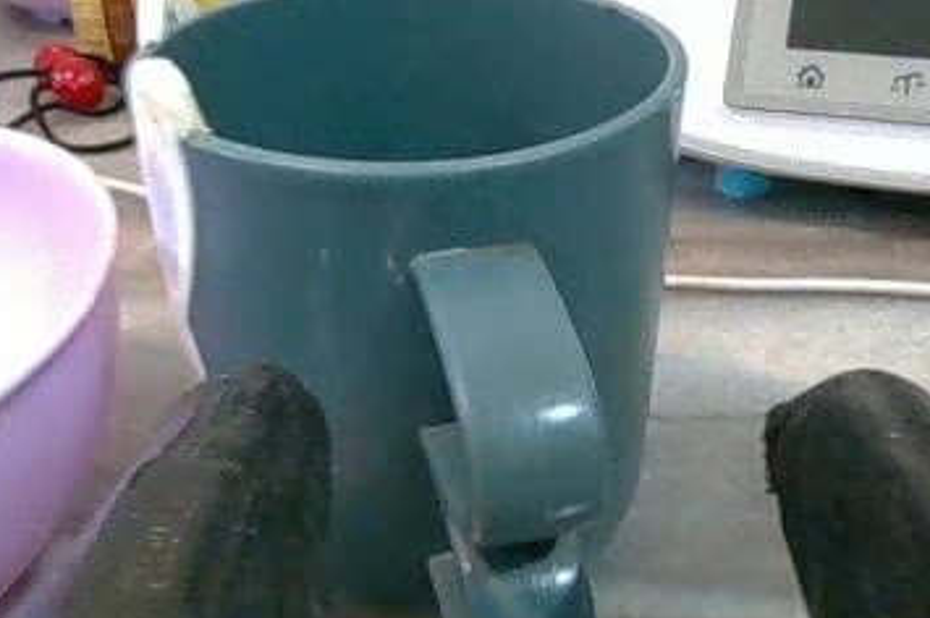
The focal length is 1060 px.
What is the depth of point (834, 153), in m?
0.28
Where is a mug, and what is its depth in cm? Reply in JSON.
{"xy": [409, 176], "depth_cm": 11.9}
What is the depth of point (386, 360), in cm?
13.1
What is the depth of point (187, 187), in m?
0.13
